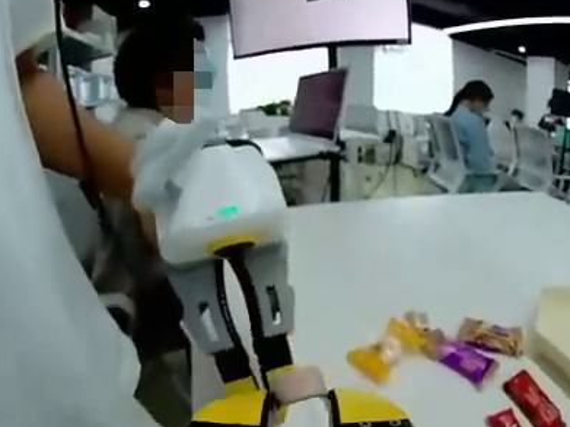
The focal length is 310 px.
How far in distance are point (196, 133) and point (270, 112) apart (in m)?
2.803

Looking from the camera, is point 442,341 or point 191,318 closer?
point 191,318

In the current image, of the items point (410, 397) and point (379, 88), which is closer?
point (410, 397)

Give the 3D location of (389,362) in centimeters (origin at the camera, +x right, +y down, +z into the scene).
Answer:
(10.1, 14.3, 26.1)

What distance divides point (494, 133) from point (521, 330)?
3.434 metres

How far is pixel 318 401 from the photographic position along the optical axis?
9.22 inches

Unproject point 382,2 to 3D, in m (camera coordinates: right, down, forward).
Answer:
(0.238, -0.556, 0.633)

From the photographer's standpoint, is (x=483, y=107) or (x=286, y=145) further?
(x=483, y=107)

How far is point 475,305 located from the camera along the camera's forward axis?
339mm

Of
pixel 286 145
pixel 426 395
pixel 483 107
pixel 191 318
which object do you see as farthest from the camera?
pixel 483 107

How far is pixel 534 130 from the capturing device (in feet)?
5.898

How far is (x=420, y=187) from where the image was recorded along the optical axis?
11.805ft

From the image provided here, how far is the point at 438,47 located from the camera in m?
4.320

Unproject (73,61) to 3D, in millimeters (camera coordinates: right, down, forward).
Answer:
(-1857, -1389, 2006)

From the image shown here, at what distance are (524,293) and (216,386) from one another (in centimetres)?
43.6

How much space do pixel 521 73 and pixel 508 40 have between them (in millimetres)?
902

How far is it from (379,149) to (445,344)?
4.686 meters

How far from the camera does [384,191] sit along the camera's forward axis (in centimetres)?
343.0

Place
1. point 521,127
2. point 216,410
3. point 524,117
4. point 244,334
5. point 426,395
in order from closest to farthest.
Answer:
point 216,410 → point 426,395 → point 244,334 → point 521,127 → point 524,117

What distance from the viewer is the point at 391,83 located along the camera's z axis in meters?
4.479

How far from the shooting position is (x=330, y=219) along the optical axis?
0.646 m

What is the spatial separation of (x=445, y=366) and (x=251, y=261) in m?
0.226

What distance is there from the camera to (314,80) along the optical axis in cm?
97.3
